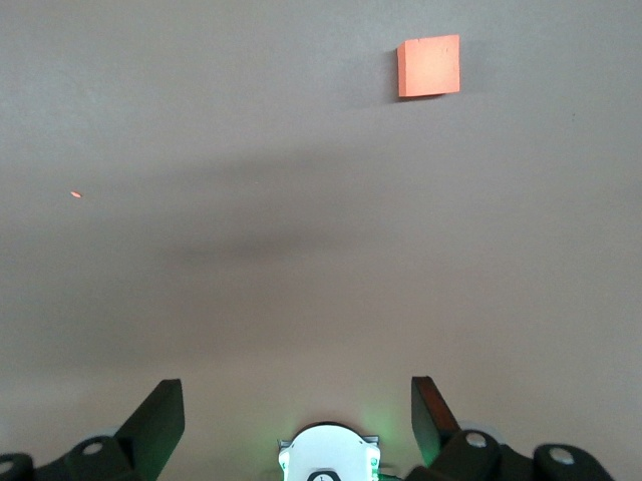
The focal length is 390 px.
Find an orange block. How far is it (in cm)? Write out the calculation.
Position in the image: (428, 60)
Opposite edges: (428, 38), (430, 94)
Size in the image = √((430 - 428)² + (94 - 38)²) = 56 px
Real size ≈ 6.0 cm
Depth = focal length · real size / size in the image = 390 · 6.0 / 56 = 41.8 cm
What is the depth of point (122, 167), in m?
0.550
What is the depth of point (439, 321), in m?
0.611
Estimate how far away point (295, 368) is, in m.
0.654
